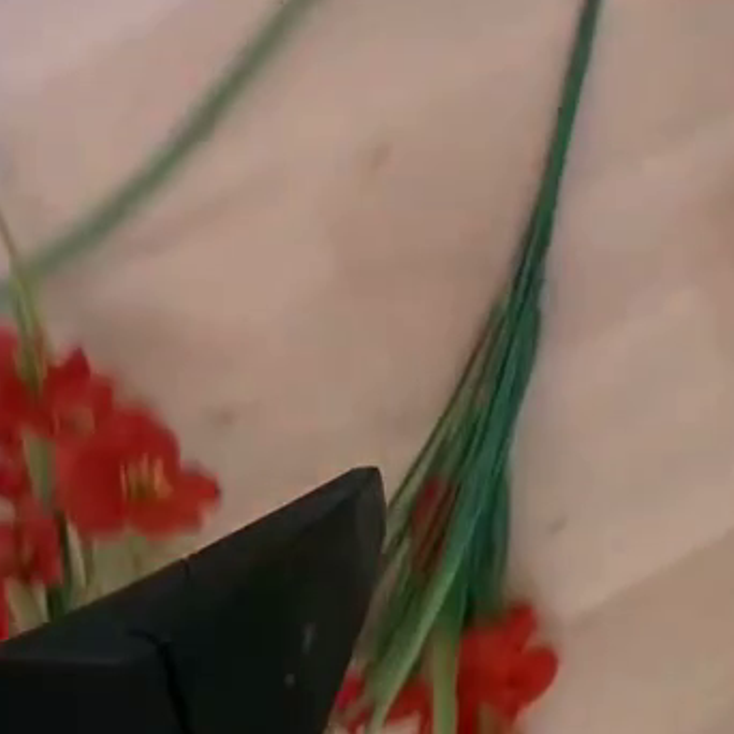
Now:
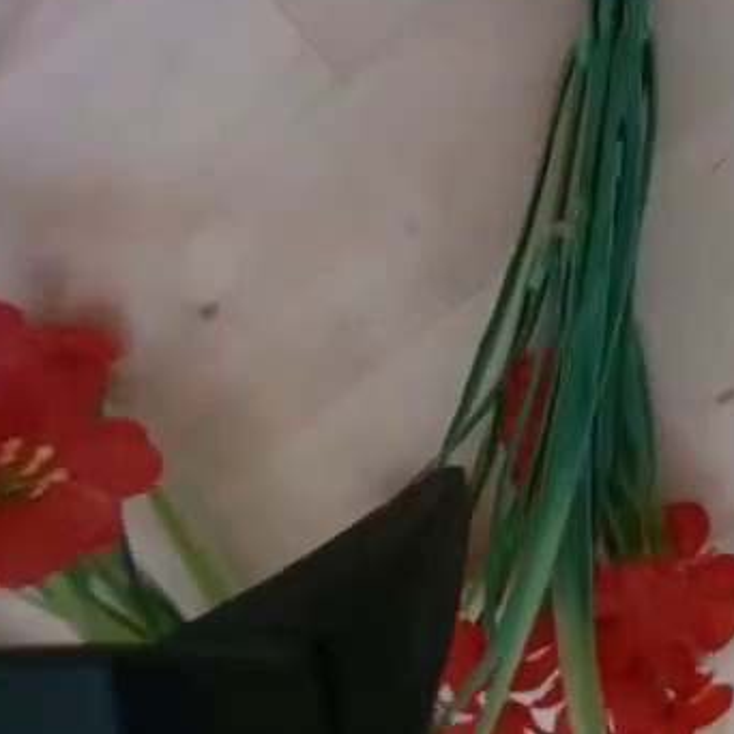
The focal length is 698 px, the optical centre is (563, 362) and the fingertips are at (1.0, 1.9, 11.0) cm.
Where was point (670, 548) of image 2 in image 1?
[508, 631]
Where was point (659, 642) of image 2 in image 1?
[495, 693]
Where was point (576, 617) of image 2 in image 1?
[447, 653]
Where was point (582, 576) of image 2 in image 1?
[455, 627]
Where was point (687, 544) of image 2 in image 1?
[520, 626]
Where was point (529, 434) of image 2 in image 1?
[430, 532]
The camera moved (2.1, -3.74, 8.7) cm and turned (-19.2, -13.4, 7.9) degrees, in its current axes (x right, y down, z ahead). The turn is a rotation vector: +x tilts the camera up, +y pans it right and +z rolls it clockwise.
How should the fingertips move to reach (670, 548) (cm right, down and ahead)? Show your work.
Same point in image 1: (508, 631)
Lens distortion: small
Without the rotation = (508, 631) rotated by (19.2, 13.4, -7.9) degrees = (691, 380)
Disparity in y = 380 − 548 = -168 px
Pixels from centre = 380 − 362 = 18 px
Depth = (focal length × move down − pixels from centre × move ahead) / disparity = (698 × (-3.74) − 18 × 8.7) / (-168) = (-2610.52 − 156.6) / (-168) = -2767.12 / (-168) = 16.5 cm
Right of the camera = (x − centre x) × depth / focal length = (670 − 563) × 16.5 / 698 = 2.5 cm
Down from the camera = (y − centre y) × depth / focal length = (548 − 362) × 16.5 / 698 = 4.4 cm
From the fingertips = (right, down, depth) − fingertips = (2.5, 4.4, 16.5) − (1.0, 1.9, 11.0) = (1.5, 2.5, 5.5) cm
Would the fingertips close on that exact spot? no
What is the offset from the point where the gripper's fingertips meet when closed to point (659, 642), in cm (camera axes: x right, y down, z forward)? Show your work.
Same point in image 1: (495, 693)
Lens distortion: small
Without the rotation = (495, 693) rotated by (19.2, 13.4, -7.9) degrees = (686, 434)
Disparity in y = 434 − 642 = -208 px
Pixels from centre = 434 − 362 = 72 px
Depth = (focal length × move down − pixels from centre × move ahead) / disparity = (698 × (-3.74) − 72 × 8.7) / (-208) = (-2610.52 − 626.4) / (-208) = -3236.92 / (-208) = 15.6 cm
Right of the camera = (x − centre x) × depth / focal length = (659 − 563) × 15.6 / 698 = 2.1 cm
Down from the camera = (y − centre y) × depth / focal length = (642 − 362) × 15.6 / 698 = 6.3 cm
From the fingertips = (right, down, depth) − fingertips = (2.1, 6.3, 15.6) − (1.0, 1.9, 11.0) = (1.1, 4.4, 4.6) cm
Would the fingertips close on that exact spot? no
